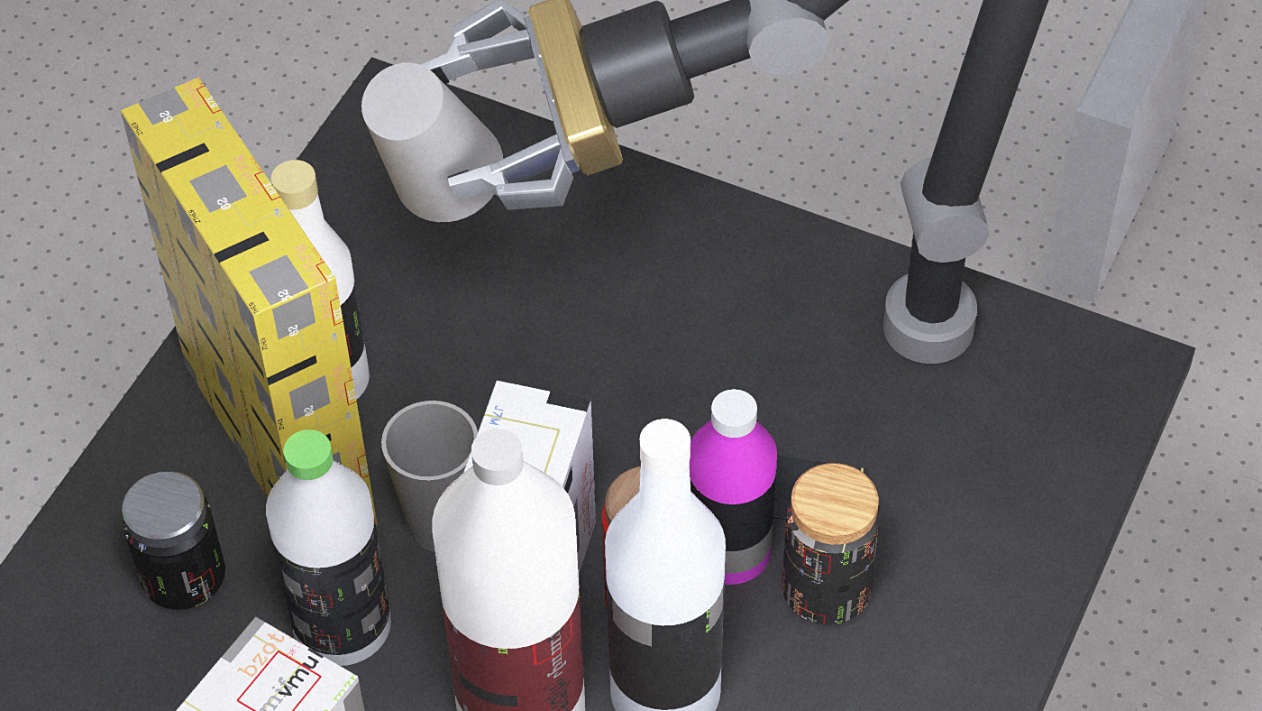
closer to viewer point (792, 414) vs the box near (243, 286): the box near (243, 286)
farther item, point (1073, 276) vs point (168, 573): point (1073, 276)
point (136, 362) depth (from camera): 3.10 metres
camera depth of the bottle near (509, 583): 1.53 metres
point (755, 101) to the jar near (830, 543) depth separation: 1.65 metres
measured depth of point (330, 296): 1.61 metres
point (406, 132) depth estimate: 1.61 metres
